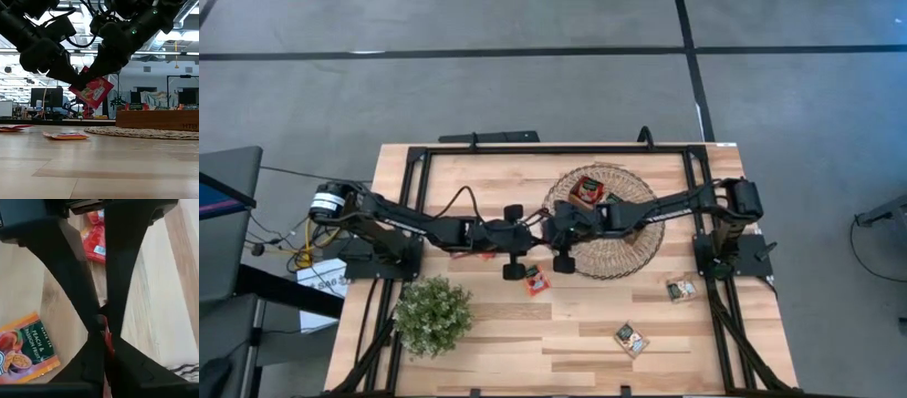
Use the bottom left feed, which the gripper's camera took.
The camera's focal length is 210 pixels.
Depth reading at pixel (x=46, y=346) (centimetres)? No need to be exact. Approximately 21 cm.
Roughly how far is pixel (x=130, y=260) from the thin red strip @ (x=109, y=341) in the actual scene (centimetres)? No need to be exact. Approximately 4 cm.
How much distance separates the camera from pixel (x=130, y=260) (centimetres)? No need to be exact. Approximately 10 cm.
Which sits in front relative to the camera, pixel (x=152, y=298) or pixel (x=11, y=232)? Pixel (x=11, y=232).
